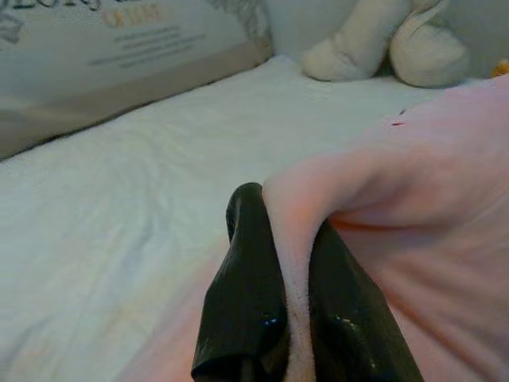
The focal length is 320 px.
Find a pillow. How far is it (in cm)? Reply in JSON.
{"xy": [180, 47], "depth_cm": 94.4}
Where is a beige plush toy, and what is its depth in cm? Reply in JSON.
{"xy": [428, 57], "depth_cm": 84.3}
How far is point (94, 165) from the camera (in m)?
0.630
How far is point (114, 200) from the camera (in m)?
0.520
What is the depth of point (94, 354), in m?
0.307
